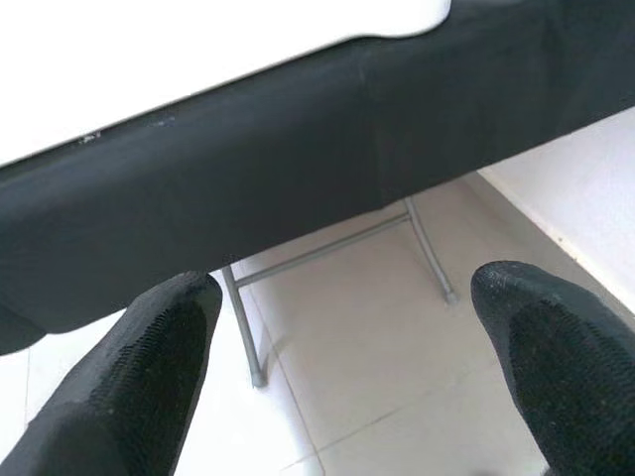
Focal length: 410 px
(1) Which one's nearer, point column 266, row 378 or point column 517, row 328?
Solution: point column 517, row 328
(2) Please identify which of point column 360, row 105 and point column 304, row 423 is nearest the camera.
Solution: point column 360, row 105
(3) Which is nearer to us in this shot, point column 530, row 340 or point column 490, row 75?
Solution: point column 530, row 340
